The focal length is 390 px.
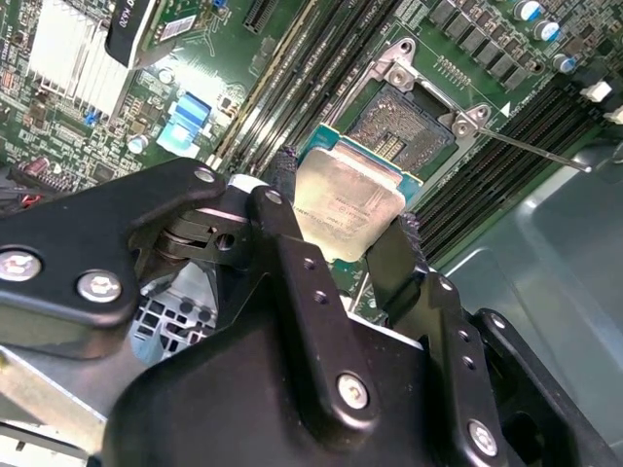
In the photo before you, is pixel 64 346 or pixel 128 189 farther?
pixel 128 189

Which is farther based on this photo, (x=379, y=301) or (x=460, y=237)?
(x=460, y=237)

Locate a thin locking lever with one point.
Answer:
(535, 150)

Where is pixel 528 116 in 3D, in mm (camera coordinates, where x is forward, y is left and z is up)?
(206, -117, 62)

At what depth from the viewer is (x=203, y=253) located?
0.342 ft

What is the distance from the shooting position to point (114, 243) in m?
0.070

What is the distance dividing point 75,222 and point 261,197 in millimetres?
49

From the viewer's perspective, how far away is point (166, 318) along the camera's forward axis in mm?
303

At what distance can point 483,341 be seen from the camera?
108 millimetres

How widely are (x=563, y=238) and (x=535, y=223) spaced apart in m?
0.023

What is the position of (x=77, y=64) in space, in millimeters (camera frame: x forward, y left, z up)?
(193, 117, 84)

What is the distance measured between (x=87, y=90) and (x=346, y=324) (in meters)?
0.200

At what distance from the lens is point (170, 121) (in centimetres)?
21.3

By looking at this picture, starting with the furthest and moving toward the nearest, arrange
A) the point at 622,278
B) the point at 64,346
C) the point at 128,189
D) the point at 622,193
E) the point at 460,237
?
the point at 460,237, the point at 622,193, the point at 622,278, the point at 128,189, the point at 64,346

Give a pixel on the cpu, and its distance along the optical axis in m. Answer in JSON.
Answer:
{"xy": [346, 208], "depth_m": 0.146}

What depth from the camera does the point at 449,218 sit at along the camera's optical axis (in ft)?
0.808

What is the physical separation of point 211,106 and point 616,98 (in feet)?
0.679

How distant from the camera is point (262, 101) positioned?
0.207m

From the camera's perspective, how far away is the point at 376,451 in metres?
0.062
